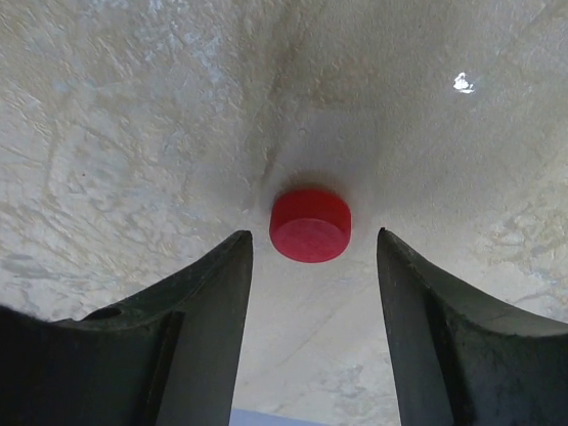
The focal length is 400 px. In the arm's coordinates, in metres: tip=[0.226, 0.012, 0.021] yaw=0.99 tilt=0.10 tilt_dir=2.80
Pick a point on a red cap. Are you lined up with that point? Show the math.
Red cap: pixel (311, 218)
Spot straight below the gripper: (312, 231)
Gap right in the image ≈ 0.000 m
Gap up in the image ≈ 0.006 m
Image right, in the arm's axes = (cos(yaw), sin(yaw)) = (cos(0.99), sin(0.99)) = (0.549, 0.836)
Image up, in the arm's axes = (-sin(yaw), cos(yaw)) = (-0.836, 0.549)
Move = gap right × image right + gap up × image up = 0.000 × (0.549, 0.836) + 0.006 × (-0.836, 0.549) = (-0.005, 0.003) m
Target = tip + move = (0.226, 0.012) + (-0.005, 0.003) = (0.221, 0.015) m
Distance to move = √((-0.005)² + 0.003²) = 0.006 m
Lined up (within 0.02 m)? 0.006 < 0.02, so yes
